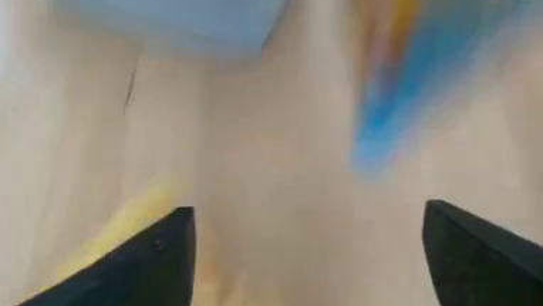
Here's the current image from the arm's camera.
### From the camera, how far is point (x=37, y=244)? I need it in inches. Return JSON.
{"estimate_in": 10.3}

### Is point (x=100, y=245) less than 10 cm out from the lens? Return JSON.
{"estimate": false}

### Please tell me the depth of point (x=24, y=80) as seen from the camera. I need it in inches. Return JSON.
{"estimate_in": 12.7}

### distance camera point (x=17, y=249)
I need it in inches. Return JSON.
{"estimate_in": 10.3}

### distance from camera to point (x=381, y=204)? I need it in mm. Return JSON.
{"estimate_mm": 261}

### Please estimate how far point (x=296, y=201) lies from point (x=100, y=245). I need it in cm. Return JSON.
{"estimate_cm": 11.3}

